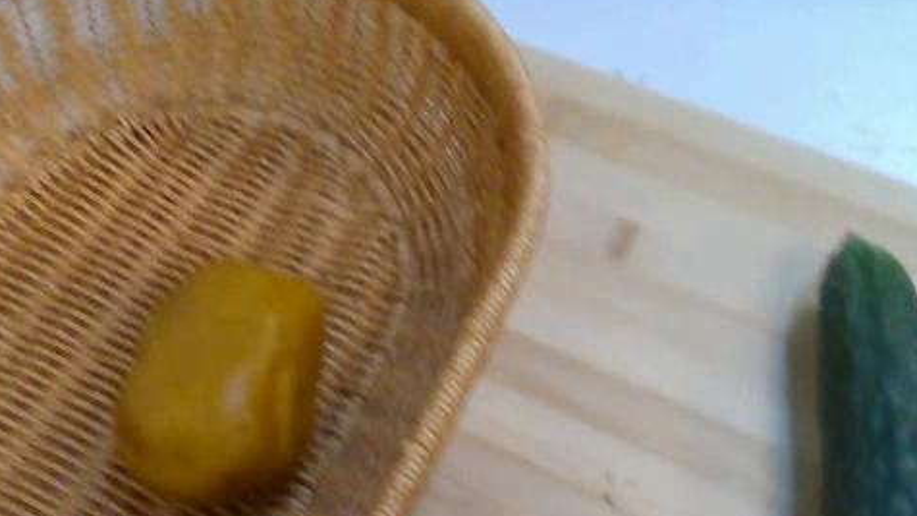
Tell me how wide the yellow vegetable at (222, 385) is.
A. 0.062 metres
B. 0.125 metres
A. 0.062 metres
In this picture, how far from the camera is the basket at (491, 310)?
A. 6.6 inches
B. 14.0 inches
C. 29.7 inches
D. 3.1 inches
B. 14.0 inches
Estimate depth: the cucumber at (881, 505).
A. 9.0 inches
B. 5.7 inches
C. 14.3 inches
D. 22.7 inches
C. 14.3 inches
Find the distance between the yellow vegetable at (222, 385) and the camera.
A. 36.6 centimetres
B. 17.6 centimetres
A. 36.6 centimetres
